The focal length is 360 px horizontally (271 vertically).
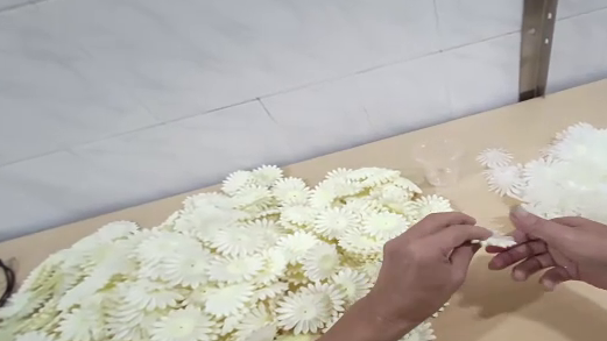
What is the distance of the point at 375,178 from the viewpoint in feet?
1.701

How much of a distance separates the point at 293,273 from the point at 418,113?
45.2cm

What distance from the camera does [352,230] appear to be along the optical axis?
45.2cm

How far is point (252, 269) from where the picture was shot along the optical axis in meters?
0.407

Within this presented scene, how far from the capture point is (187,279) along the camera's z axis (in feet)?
1.335

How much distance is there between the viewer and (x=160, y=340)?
0.380m

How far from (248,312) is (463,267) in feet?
0.729

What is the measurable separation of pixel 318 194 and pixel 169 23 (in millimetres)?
321

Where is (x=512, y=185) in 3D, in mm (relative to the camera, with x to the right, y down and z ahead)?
(284, 21, 452)

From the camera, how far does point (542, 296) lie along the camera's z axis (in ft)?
1.018

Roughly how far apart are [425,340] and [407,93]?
20.28 inches

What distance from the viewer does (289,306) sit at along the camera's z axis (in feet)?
1.226

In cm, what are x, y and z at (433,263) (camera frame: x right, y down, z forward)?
(10.0, 9.6, 26.2)

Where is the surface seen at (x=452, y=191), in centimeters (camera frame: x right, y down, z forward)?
(21.4, 3.7, 49.9)

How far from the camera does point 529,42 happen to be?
0.576 m

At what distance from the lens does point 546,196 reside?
39.5 cm

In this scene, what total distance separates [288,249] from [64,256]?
0.426 meters
